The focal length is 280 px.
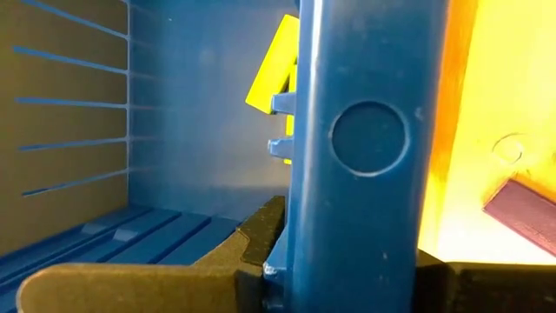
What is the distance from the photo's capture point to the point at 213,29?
27.3cm

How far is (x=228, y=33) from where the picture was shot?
268 mm

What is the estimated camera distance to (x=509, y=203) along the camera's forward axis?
0.161 m

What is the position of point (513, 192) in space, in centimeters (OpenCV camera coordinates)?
(13.3, 1.9, 15.9)

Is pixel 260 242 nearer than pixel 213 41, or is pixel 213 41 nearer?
pixel 260 242

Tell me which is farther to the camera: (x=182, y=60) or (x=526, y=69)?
(x=182, y=60)

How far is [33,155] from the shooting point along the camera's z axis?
0.222 metres

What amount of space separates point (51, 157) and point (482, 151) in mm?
324

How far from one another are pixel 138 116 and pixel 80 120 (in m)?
0.060

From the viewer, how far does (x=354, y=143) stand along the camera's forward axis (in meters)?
0.047

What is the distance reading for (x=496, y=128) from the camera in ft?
0.539

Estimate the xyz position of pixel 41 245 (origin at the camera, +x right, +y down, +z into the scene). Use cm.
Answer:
(-19.9, 7.2, 23.2)

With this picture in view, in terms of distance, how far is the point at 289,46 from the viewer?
0.240 meters

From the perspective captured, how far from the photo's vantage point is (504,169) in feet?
0.538

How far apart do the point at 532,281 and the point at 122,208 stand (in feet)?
1.155

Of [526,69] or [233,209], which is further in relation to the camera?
[233,209]

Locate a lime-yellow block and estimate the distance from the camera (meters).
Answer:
(271, 70), 0.248 meters

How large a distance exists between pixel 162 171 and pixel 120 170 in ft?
0.159
